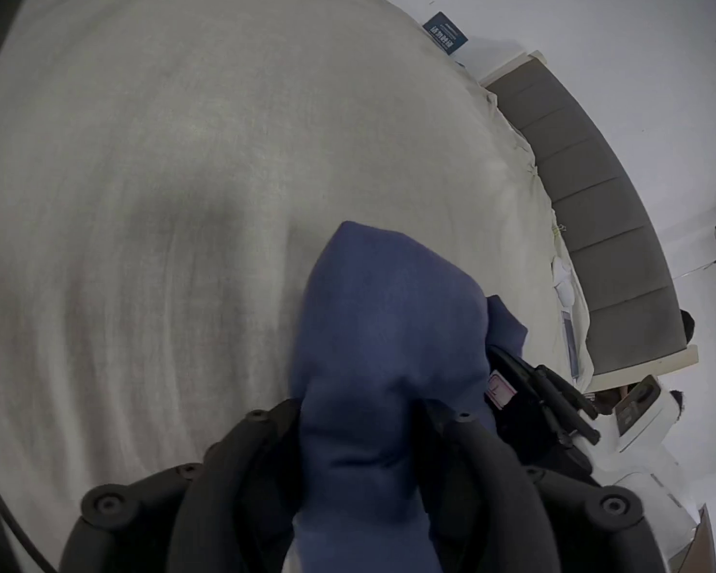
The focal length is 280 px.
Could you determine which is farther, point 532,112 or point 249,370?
point 532,112

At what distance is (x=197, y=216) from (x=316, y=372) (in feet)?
0.264

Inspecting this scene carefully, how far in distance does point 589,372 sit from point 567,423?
0.581 meters

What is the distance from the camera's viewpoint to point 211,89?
0.114 meters

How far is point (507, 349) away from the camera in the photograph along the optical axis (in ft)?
0.575

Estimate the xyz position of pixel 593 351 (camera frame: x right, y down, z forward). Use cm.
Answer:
(59.0, 16.6, 50.7)

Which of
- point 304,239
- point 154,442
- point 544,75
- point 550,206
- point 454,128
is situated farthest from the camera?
point 544,75

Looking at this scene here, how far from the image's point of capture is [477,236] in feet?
0.916

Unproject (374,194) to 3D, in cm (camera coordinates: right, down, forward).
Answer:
(1.1, -6.4, 18.2)

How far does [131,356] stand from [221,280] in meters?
0.047

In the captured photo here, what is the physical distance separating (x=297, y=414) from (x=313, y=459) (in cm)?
1.9

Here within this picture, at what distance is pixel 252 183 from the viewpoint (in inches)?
4.82

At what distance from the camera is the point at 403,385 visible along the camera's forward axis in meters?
0.101

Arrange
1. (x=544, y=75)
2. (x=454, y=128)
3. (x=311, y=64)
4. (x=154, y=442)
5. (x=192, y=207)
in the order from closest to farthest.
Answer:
(x=154, y=442) → (x=192, y=207) → (x=311, y=64) → (x=454, y=128) → (x=544, y=75)

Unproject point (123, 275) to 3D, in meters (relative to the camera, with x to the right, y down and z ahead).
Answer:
(-0.085, -0.004, 0.076)

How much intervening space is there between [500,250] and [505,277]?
0.116 feet

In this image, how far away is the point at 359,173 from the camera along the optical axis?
7.00 inches

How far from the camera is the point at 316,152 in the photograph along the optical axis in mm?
156

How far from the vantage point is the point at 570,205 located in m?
0.599

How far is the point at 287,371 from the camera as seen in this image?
0.113 m

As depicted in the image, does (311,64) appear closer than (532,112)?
Yes

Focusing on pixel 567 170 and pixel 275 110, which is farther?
pixel 567 170

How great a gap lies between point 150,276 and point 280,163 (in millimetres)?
90
